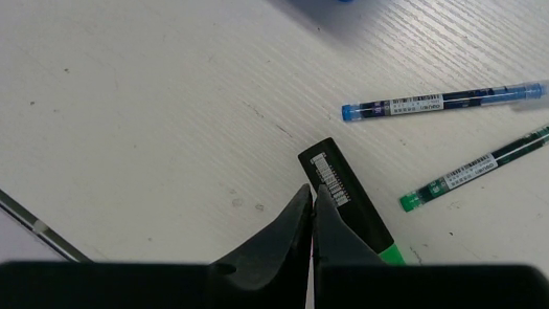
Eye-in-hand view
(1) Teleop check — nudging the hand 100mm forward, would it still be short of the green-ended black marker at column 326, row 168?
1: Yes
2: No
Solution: 2
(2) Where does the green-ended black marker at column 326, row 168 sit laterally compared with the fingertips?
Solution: right by 4mm
